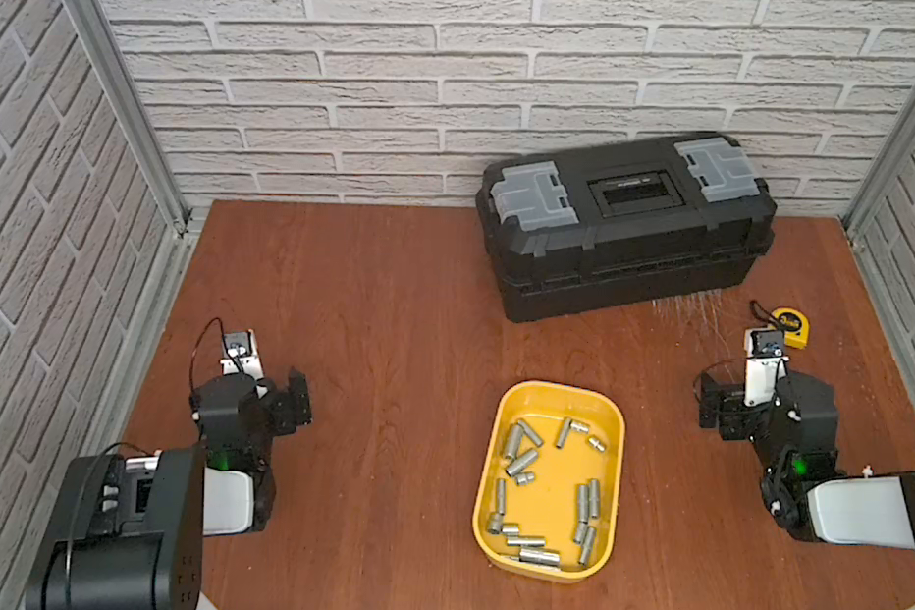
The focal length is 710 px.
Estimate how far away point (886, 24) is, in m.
0.999
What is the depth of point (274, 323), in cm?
109.3
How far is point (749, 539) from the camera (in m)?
0.889
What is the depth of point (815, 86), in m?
1.075
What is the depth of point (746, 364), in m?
0.853
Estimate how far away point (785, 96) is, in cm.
109.3
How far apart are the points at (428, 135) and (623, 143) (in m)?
0.317
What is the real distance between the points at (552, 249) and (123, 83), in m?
0.670
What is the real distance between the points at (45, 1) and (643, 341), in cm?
92.7
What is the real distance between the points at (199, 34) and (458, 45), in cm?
36.7
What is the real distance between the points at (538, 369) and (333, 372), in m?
0.300
